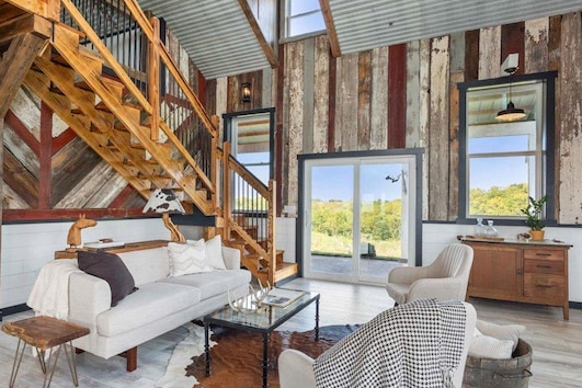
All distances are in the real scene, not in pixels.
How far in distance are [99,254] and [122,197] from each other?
9.95 feet

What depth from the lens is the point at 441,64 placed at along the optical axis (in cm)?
553

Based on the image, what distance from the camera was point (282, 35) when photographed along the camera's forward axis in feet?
21.1

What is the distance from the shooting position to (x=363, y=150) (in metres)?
5.84

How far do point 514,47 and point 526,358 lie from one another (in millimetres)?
4501

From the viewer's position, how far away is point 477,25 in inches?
210

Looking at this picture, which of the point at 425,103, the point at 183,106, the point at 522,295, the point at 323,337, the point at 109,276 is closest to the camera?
the point at 109,276

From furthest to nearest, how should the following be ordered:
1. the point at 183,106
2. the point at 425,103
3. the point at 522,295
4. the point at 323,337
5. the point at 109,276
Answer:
the point at 183,106 → the point at 425,103 → the point at 522,295 → the point at 323,337 → the point at 109,276

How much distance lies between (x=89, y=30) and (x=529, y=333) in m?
5.37

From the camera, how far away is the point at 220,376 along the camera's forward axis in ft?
8.59

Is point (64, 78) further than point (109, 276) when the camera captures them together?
Yes

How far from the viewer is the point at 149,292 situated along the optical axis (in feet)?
10.3

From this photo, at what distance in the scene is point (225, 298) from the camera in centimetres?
388

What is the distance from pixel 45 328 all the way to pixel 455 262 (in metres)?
3.55

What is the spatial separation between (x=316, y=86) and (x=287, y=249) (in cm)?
287

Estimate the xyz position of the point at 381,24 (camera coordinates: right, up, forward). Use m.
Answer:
(1.36, 2.55, 5.53)

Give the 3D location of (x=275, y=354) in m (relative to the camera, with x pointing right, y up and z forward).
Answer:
(-0.14, -1.39, 3.03)

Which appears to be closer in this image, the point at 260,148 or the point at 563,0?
the point at 563,0

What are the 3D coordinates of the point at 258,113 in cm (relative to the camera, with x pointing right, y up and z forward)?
(-62, 149, 660)

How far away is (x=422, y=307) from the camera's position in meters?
1.38

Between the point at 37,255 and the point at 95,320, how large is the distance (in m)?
2.45

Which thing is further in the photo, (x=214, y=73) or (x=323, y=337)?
(x=214, y=73)

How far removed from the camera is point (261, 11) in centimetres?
595
